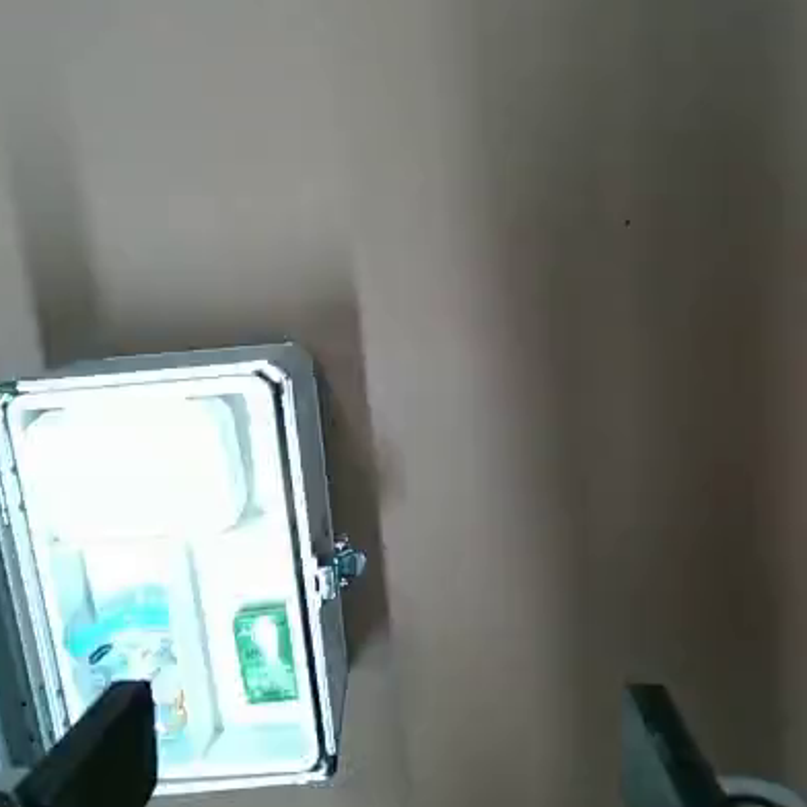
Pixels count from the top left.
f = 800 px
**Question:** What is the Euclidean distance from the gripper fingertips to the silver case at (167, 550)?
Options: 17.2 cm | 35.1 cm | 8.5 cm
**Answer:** 35.1 cm

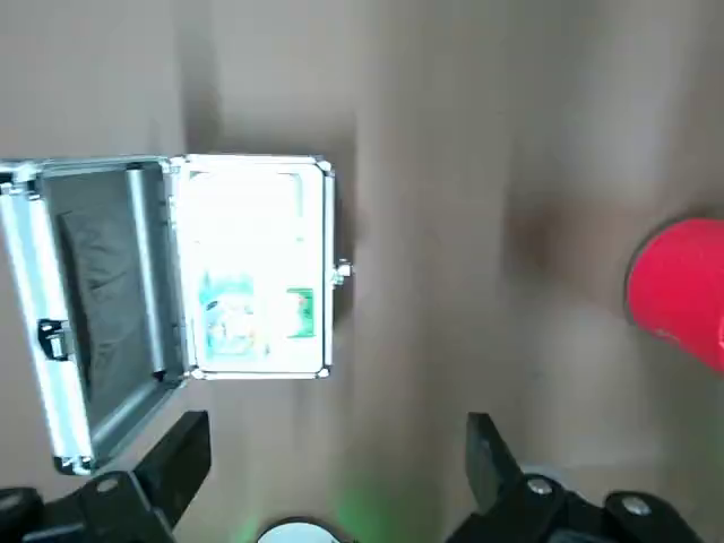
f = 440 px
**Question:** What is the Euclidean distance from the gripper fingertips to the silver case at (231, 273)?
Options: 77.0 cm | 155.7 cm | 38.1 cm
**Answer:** 38.1 cm

